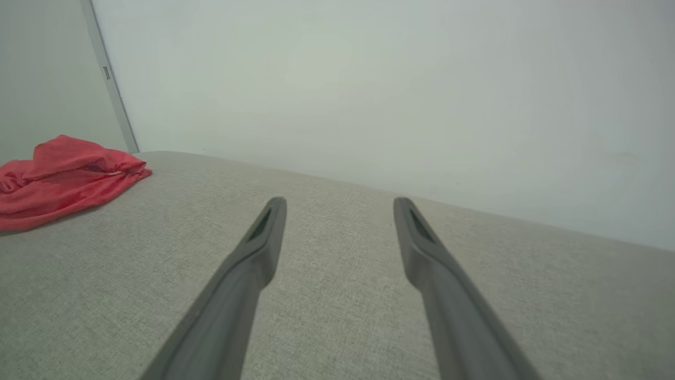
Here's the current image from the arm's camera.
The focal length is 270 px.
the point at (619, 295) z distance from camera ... 234 millimetres
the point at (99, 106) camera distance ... 820 millimetres
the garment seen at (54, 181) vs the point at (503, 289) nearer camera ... the point at (503, 289)
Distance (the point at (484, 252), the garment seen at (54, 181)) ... 526 millimetres
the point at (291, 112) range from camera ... 619 millimetres
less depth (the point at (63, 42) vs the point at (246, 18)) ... the point at (246, 18)
